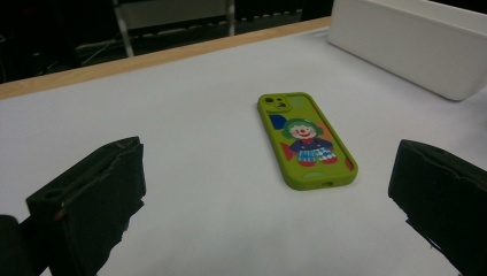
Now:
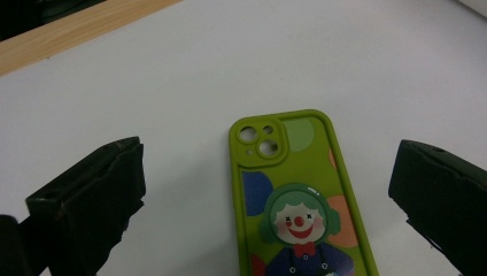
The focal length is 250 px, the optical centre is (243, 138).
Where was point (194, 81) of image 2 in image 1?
[230, 84]
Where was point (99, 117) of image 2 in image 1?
[173, 97]
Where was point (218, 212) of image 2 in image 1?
[256, 134]
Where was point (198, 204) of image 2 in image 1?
[243, 131]
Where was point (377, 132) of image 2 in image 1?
[335, 106]
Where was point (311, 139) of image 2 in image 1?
[303, 104]
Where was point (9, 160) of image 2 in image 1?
[115, 113]
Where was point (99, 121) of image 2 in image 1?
[173, 98]
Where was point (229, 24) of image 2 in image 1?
[246, 62]
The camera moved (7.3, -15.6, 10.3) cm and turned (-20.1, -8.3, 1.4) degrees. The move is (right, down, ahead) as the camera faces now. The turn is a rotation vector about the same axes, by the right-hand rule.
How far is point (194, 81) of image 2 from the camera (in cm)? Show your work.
Match in image 1: (230, 84)
Lens distortion: small
With the camera's turn undone = (230, 84) rotated by (20.1, 8.3, -1.4) degrees = (265, -21)
Parallax in y = -21 − 81 = -102 px
Pixels from centre = -21 − 138 = -159 px
Depth = (focal length × move down − pixels from centre × move ahead) ÷ parallax = (250 × (-15.6) − (-159) × 10.3) ÷ (-102) = (-3900 − (-1637.7)) ÷ (-102) = -2262.3 ÷ (-102) = 22.2 cm
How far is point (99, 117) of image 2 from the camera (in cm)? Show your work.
Match in image 1: (173, 97)
Lens distortion: small
With the camera's turn undone = (173, 97) rotated by (20.1, 8.3, -1.4) degrees = (203, 2)
Parallax in y = 2 − 117 = -115 px
Pixels from centre = 2 − 138 = -136 px
Depth = (focal length × move down − pixels from centre × move ahead) ÷ parallax = (250 × (-15.6) − (-136) × 10.3) ÷ (-115) = (-3900 − (-1400.8)) ÷ (-115) = -2499.2 ÷ (-115) = 21.7 cm
